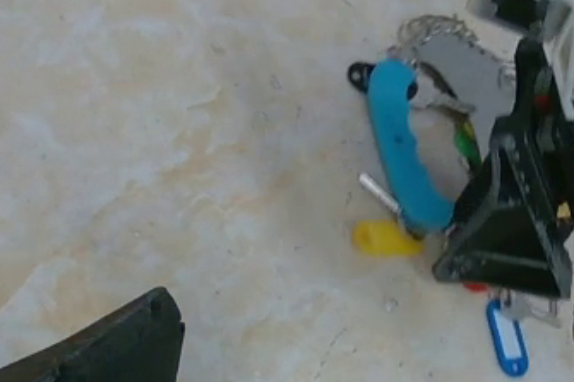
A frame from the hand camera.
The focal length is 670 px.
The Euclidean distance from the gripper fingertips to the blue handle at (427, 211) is 10 inches.
